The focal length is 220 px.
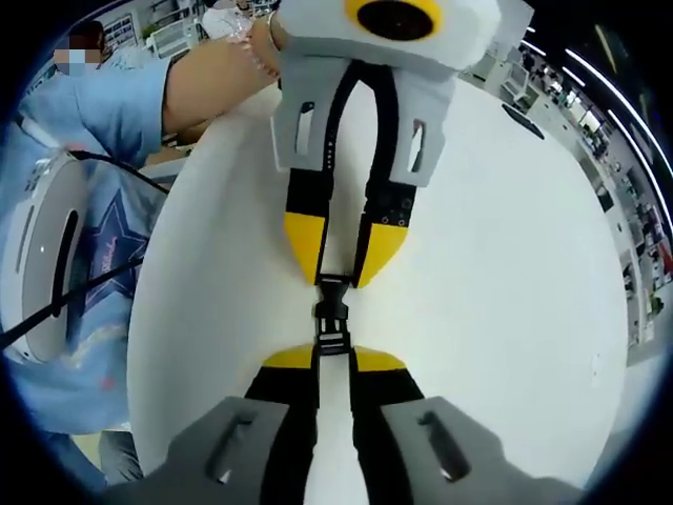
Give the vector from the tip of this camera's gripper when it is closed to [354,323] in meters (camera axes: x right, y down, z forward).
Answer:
(0.000, -0.011, 0.005)

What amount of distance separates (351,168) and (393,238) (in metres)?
0.095

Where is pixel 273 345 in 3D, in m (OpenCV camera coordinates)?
(-0.038, 0.057, 0.122)

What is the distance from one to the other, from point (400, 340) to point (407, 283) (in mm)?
39

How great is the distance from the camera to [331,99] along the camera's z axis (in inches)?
3.33

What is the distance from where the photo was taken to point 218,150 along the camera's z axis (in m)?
0.180

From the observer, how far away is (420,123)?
0.090m

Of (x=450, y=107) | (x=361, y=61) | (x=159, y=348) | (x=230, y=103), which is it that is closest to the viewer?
(x=361, y=61)

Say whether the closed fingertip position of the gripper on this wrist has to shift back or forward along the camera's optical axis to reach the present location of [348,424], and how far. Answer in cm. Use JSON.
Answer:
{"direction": "back", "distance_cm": 2.2}

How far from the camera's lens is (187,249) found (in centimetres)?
13.9

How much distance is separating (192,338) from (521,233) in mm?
315

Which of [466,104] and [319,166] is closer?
[319,166]

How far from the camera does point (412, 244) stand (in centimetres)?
15.9

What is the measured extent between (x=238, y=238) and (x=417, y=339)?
14.2cm

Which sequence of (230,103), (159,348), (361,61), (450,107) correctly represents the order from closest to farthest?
(361,61)
(159,348)
(230,103)
(450,107)

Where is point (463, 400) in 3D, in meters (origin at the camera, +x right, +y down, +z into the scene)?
(0.093, 0.108, 0.114)

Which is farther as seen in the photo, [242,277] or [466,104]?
[466,104]

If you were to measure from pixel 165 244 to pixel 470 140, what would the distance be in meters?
0.367

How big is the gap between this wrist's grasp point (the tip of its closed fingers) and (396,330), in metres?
0.029

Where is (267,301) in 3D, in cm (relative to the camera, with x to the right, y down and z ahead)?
(-4.3, 3.1, 13.3)

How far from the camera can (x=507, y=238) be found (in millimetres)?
175

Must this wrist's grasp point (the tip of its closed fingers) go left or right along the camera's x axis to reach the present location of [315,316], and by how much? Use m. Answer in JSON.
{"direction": "left", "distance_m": 0.023}

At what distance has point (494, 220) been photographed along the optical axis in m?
0.182

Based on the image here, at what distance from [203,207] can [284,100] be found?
113 mm

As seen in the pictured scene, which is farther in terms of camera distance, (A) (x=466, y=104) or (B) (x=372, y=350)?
(A) (x=466, y=104)

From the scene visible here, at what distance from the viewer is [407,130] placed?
0.298ft

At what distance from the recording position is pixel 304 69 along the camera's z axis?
0.249 feet
